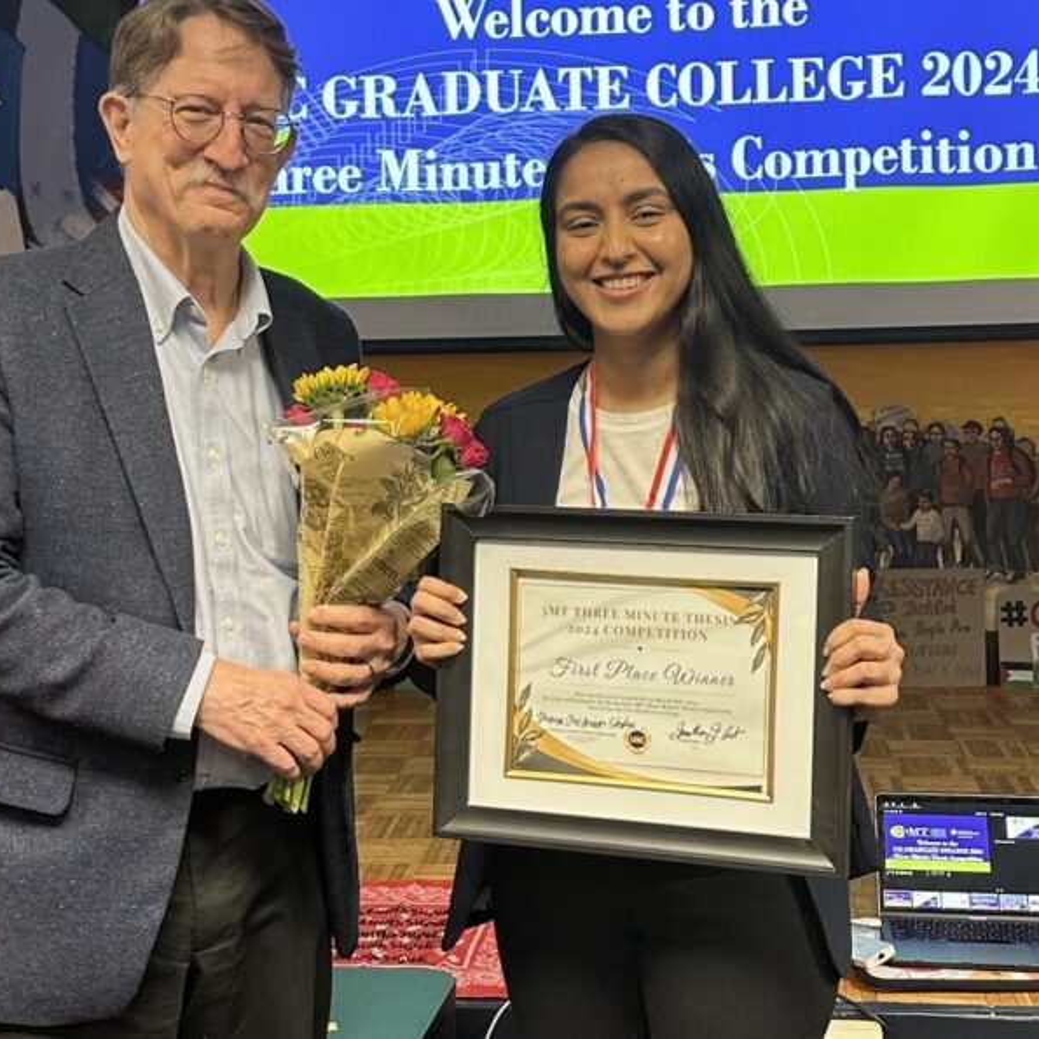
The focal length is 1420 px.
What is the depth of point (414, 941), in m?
3.002
